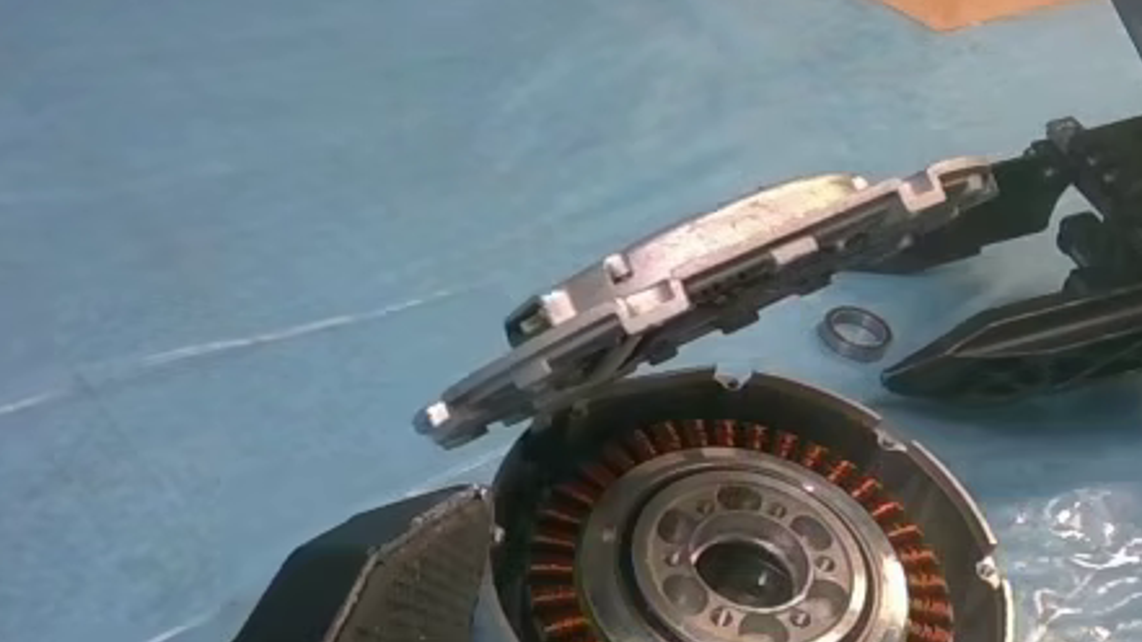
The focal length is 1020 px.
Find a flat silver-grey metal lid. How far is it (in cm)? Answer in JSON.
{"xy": [718, 265], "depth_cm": 14.1}
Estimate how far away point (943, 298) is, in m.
0.307
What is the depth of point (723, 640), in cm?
16.7
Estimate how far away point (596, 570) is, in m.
0.173
